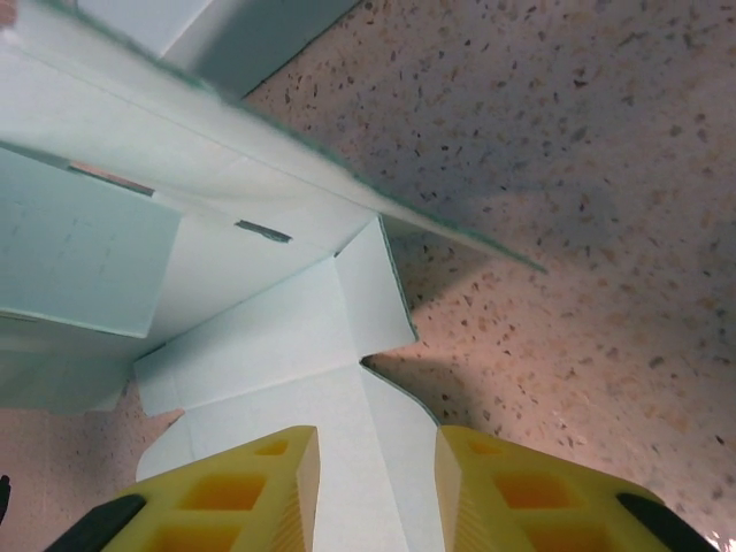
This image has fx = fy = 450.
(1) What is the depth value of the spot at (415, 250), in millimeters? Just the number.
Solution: 147
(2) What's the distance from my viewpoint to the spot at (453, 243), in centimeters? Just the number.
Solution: 13.8
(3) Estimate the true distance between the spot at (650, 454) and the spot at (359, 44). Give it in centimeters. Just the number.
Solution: 15.2
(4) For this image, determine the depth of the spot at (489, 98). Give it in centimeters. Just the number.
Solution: 12.8
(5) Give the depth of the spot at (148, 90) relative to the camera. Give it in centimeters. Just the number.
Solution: 7.8
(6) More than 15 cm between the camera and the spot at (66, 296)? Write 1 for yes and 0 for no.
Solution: 0
